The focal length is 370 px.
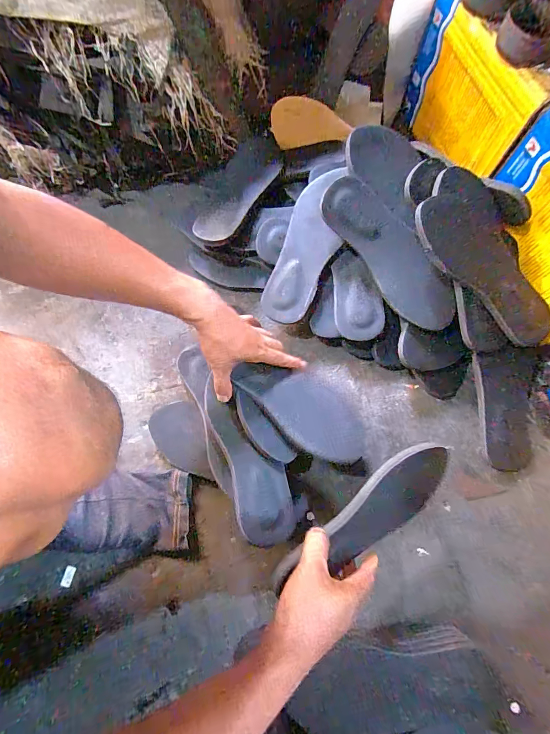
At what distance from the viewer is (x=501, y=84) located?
0.492 metres

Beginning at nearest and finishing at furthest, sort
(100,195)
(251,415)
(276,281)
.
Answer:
(251,415) → (276,281) → (100,195)

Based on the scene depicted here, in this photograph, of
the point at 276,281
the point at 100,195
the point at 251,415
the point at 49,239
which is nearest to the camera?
the point at 49,239

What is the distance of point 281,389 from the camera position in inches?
20.57

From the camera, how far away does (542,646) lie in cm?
47.5

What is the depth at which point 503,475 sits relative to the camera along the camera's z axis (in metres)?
0.540

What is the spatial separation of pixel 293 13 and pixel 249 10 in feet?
0.243

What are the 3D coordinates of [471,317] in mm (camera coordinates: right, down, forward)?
(290, -73, 545)

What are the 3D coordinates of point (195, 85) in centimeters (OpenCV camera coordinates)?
(-12.0, -42.3, 55.6)

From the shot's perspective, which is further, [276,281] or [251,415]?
[276,281]

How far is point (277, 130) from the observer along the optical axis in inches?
25.07

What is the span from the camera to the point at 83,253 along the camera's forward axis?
0.367m

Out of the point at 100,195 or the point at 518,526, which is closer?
the point at 518,526

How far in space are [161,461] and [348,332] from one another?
0.332 m

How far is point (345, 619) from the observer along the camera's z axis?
34.2 centimetres

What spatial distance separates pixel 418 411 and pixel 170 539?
1.314ft

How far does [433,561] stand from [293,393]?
30.2cm

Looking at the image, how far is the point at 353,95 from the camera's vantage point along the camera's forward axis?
0.665 metres

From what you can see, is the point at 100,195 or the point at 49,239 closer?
the point at 49,239

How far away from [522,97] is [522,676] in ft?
2.407

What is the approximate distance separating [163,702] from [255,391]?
0.367 m

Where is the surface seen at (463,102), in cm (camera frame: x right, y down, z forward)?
(28.1, -39.5, 55.5)

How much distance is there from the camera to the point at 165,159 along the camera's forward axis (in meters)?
0.608
